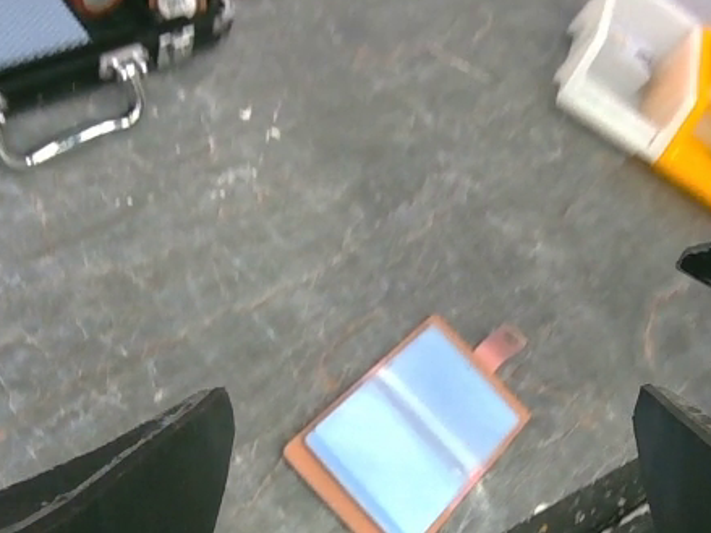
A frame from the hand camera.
The distance from the camera to pixel <250, 47> comes out to 57.6cm.
Taking depth into account, pixel <438, 102> and pixel <431, 253> are 16.0cm apart.
A string stretched from pixel <462, 153> to pixel <462, 157> would measure 0.5cm.
The actual distance between pixel <617, 148> and pixel <250, 47> is close to 37.3cm.
The distance from the camera to pixel <431, 253> comes out to 54.3cm.
Pixel <462, 153> lies at roughly 61.0cm from the camera.
